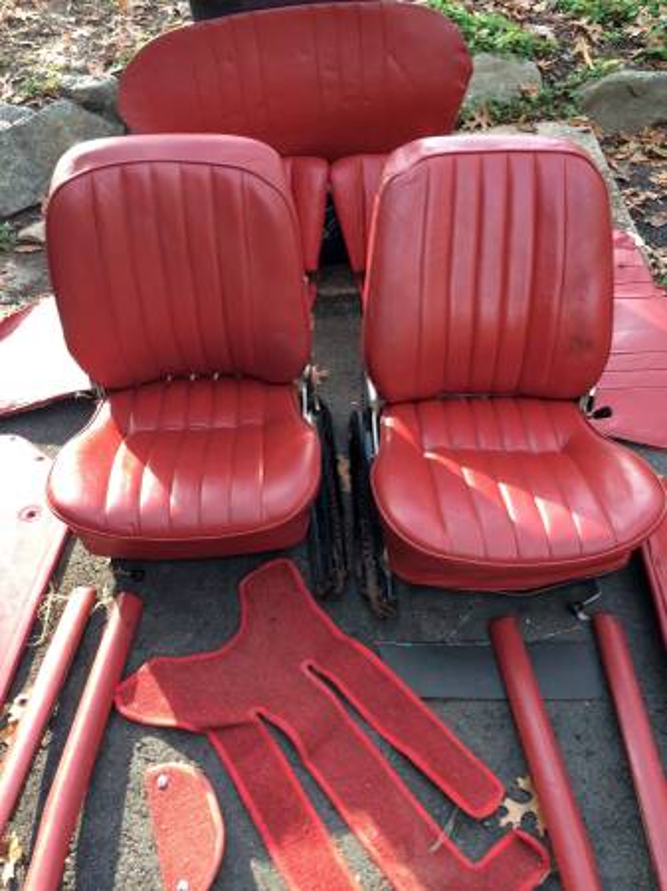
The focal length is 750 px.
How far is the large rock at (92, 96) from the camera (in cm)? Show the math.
Edge pixels: (61, 95), (117, 95)
Physical size ~ 30.3 cm
Size in pixels = 117 - 61 = 56 px
Distance = focal length * physical size / size in pixels = 750 * 30.3 / 56 = 405.8 cm
